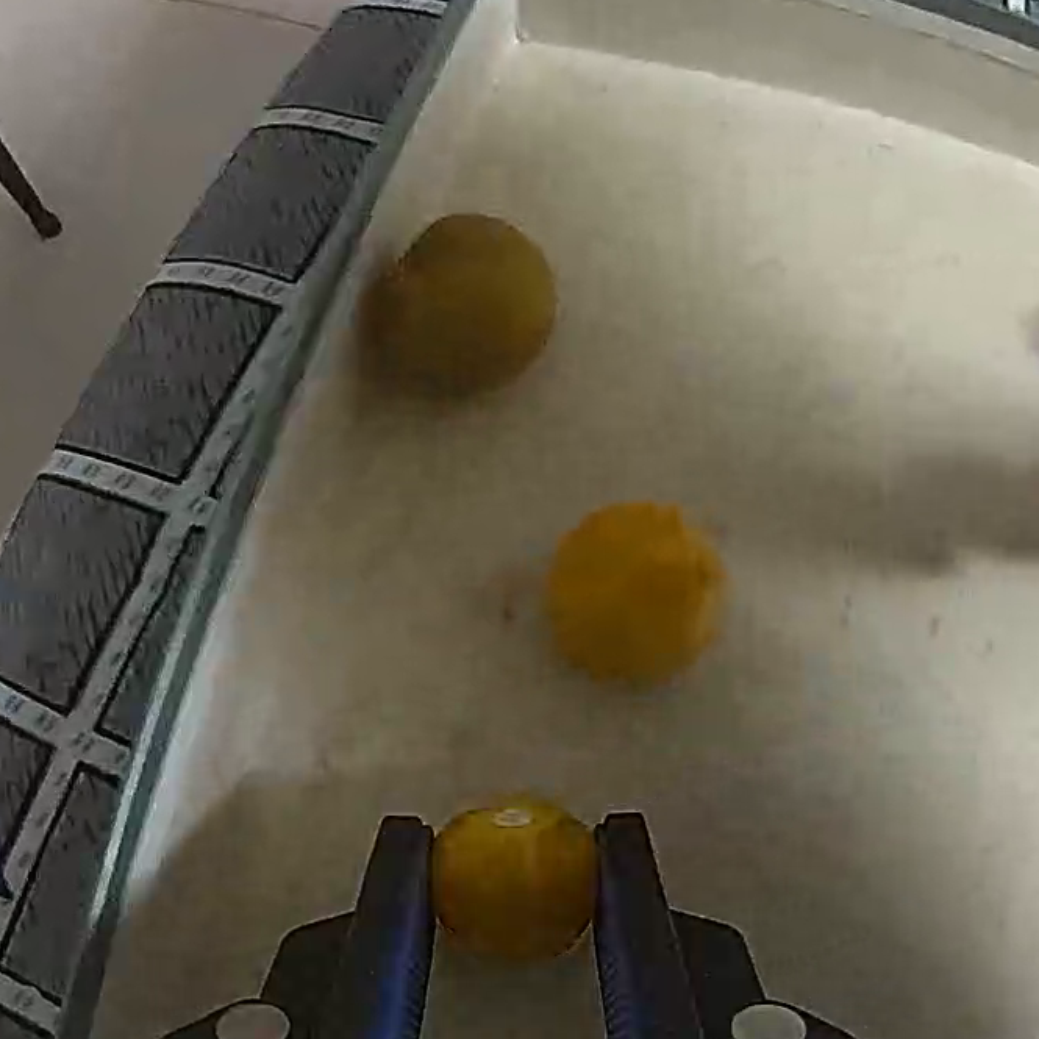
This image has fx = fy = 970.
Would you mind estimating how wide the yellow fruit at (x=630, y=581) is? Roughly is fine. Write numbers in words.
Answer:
one inch
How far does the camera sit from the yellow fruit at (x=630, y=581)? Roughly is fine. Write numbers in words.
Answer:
five inches
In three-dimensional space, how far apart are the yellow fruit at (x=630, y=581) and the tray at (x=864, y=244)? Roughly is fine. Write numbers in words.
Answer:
four inches
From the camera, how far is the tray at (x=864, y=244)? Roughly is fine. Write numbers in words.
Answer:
six inches
